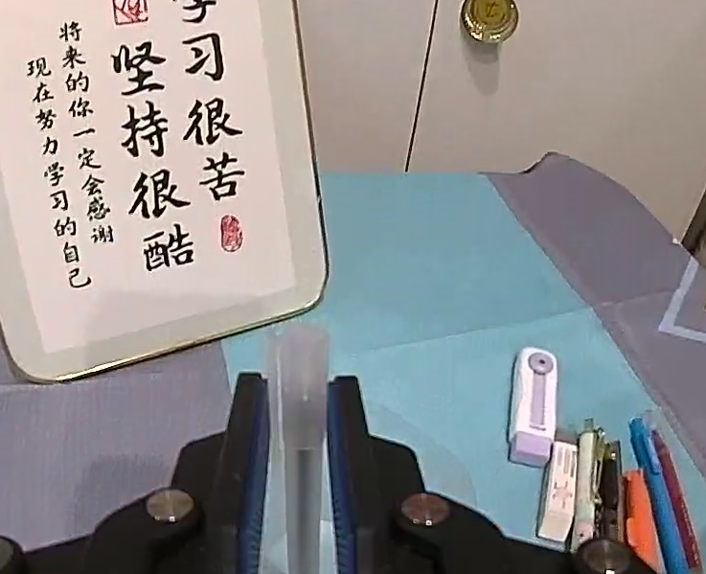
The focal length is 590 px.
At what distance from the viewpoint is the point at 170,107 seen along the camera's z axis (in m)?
0.281

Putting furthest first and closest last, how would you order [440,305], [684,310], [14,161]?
[684,310]
[440,305]
[14,161]

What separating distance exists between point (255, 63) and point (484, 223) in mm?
235

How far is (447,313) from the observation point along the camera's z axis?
0.376 metres

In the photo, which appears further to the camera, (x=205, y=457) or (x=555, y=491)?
(x=555, y=491)

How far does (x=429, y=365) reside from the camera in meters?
0.339

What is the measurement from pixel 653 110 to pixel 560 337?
533mm

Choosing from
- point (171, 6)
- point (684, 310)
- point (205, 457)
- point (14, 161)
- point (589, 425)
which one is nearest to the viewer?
point (205, 457)

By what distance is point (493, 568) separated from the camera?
6.9 cm

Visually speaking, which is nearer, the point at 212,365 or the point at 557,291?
the point at 212,365

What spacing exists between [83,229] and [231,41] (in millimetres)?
126

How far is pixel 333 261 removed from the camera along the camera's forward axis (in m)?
0.399

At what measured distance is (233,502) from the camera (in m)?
0.081

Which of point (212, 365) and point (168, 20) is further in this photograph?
point (212, 365)

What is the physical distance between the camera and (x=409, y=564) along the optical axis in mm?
73

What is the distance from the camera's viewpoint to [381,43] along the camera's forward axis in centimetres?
59.7

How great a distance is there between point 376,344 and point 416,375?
1.20 inches

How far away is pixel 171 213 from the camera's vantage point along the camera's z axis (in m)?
0.296

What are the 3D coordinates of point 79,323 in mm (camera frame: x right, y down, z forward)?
(-142, 21, 283)

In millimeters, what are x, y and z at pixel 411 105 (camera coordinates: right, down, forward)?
(70, -208, 656)

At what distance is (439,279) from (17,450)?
11.18 inches

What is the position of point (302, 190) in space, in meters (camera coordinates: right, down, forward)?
(-0.029, -0.055, 0.333)

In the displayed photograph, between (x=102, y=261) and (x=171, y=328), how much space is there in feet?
0.178
